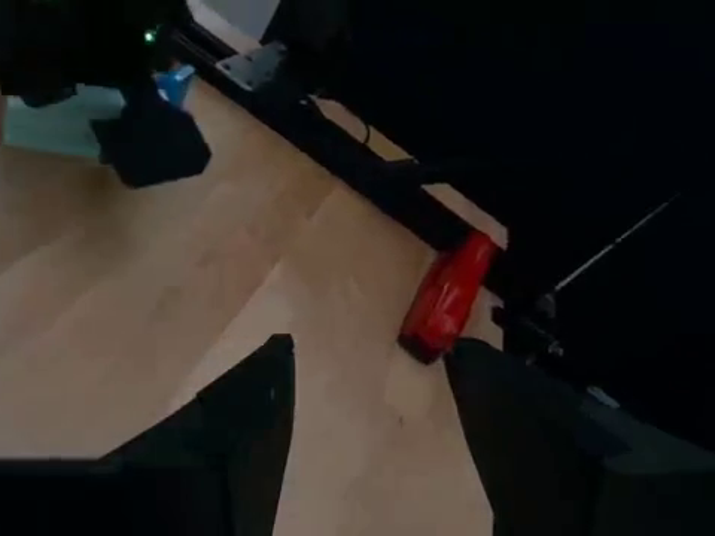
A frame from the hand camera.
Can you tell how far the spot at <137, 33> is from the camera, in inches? about 10.7 inches
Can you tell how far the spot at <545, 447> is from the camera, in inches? about 2.8 inches
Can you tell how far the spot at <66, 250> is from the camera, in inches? about 12.4 inches
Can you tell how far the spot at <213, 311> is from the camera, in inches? about 13.9 inches
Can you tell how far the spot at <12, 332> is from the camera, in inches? about 10.4 inches
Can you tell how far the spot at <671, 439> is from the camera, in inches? about 2.5 inches
